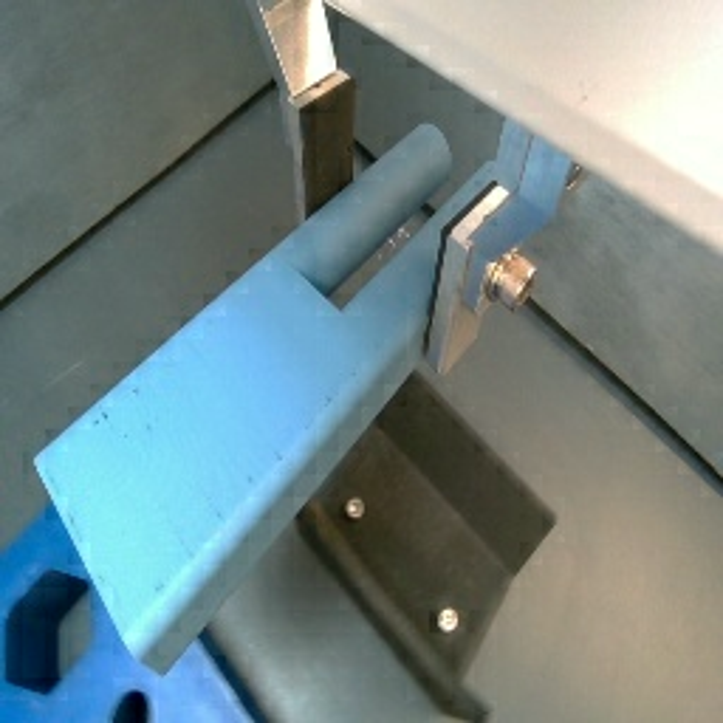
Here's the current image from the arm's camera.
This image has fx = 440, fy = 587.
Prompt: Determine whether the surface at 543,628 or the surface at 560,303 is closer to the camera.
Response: the surface at 543,628

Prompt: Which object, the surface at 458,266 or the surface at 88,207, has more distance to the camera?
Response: the surface at 88,207

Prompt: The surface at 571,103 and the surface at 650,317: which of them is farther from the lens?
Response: the surface at 650,317

